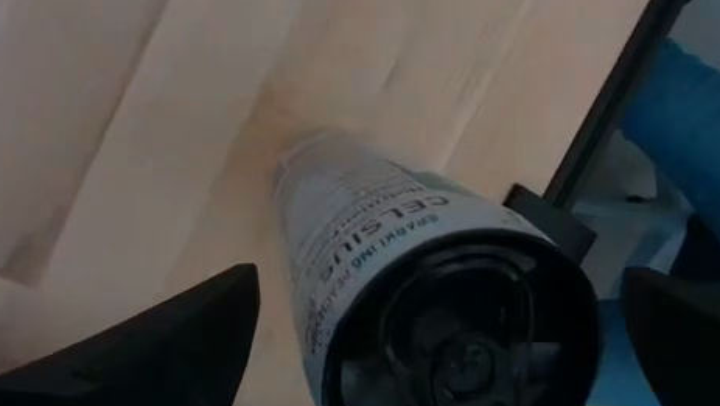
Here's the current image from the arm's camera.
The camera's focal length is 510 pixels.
The surface at (33, 313) or the ungripped can near (417, 310), which one's closer?

ungripped can near (417, 310)

The surface at (389, 262) or the surface at (157, 83), which one's closer?

surface at (389, 262)

The surface at (199, 296) or the surface at (324, 24), which one's closer?

surface at (199, 296)

The surface at (112, 215) or the surface at (400, 252), which one's closer?

surface at (400, 252)

